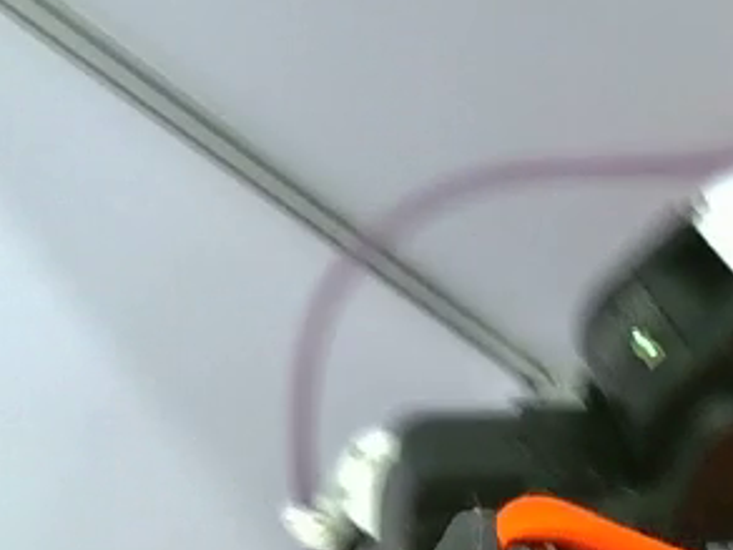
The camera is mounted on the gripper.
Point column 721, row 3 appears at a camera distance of 28.3 inches.
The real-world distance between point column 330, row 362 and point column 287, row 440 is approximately 3.9 inches.
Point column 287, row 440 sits 38.0 inches from the camera.
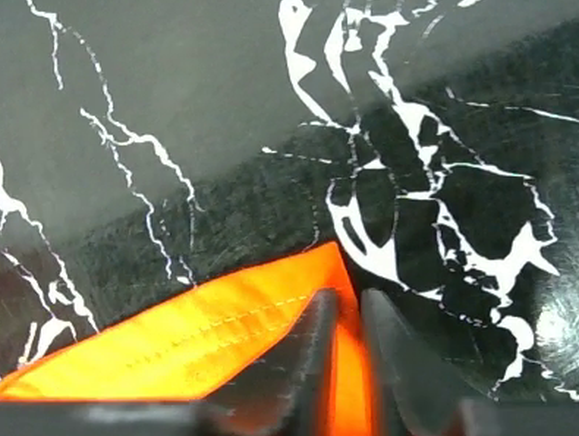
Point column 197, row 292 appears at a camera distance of 6.6 inches.
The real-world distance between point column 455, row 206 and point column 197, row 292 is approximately 3.0 inches.
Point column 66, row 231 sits 7.1 inches from the camera.
